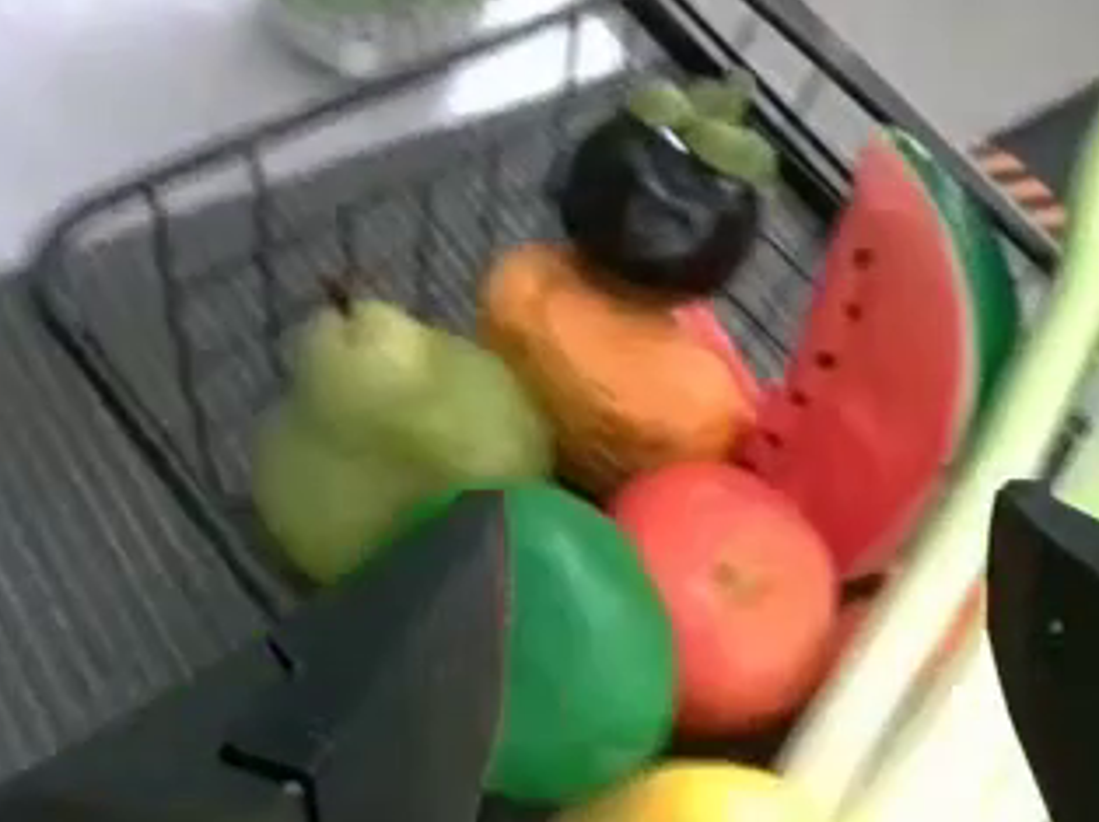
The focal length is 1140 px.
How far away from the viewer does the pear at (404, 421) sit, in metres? 0.283 metres.
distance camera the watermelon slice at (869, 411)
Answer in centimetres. Estimated at 30.6 centimetres.
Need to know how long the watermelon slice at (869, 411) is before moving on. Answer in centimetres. It measures roughly 10.1 centimetres.
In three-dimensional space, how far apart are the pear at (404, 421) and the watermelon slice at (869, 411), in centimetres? They're about 12.2 centimetres apart.
